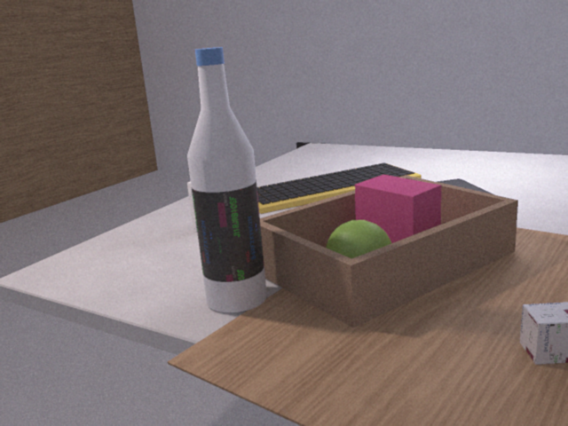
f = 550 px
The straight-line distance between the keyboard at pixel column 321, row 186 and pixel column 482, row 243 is 42.4cm.
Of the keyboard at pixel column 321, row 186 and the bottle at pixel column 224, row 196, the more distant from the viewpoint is the keyboard.
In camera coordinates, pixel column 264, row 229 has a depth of 71.3cm.
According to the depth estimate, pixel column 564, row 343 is 51.1cm from the camera.
